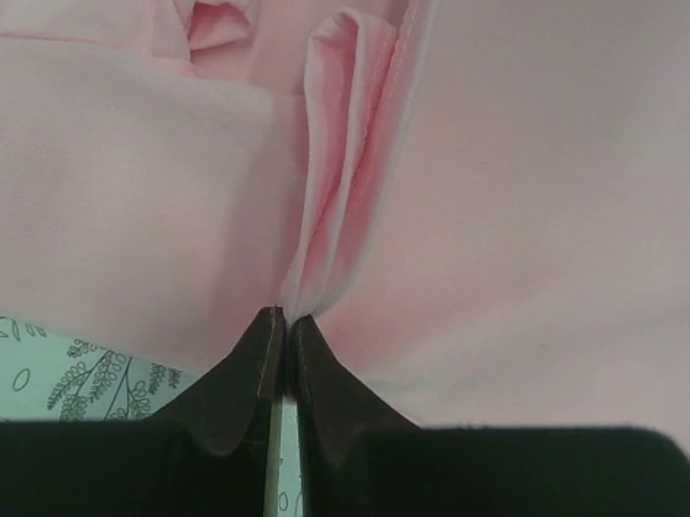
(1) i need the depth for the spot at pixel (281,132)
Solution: 16.7 centimetres
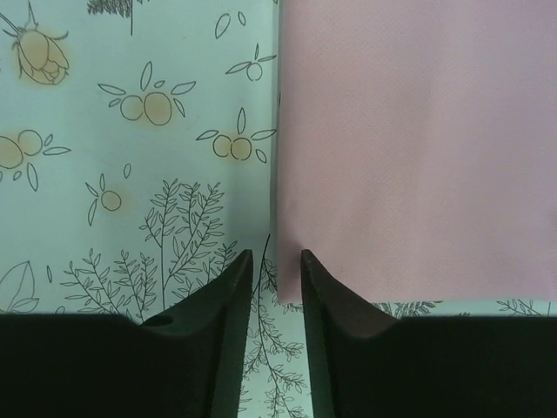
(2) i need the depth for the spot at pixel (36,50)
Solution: 12.5 centimetres
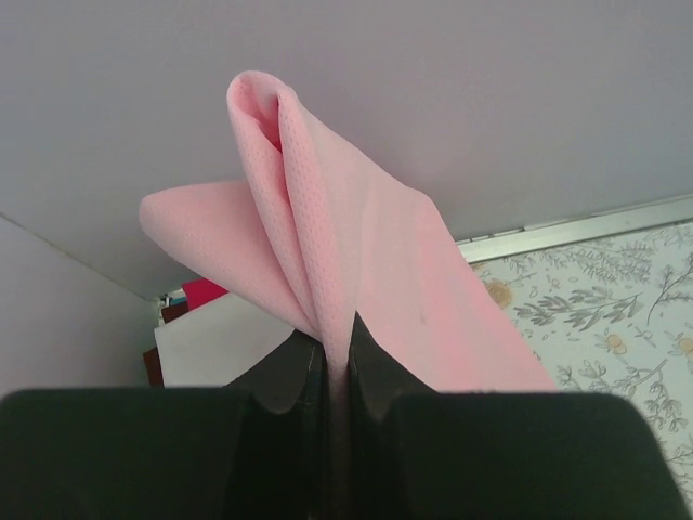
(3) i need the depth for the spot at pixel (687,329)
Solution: 36.1 centimetres
